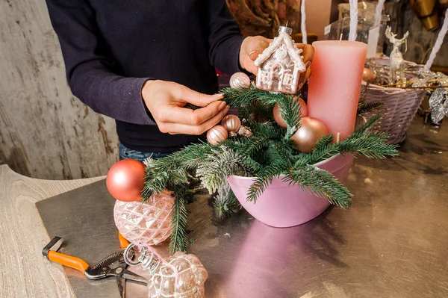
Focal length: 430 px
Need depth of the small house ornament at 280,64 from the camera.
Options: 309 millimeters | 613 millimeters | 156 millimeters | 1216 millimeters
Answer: 613 millimeters
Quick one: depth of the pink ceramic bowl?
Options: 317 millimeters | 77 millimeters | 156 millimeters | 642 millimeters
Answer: 642 millimeters
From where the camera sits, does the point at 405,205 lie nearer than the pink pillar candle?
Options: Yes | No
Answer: No
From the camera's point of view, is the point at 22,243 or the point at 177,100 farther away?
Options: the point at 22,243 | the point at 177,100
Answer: the point at 22,243
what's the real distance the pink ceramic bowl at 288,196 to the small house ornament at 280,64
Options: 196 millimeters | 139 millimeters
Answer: 196 millimeters
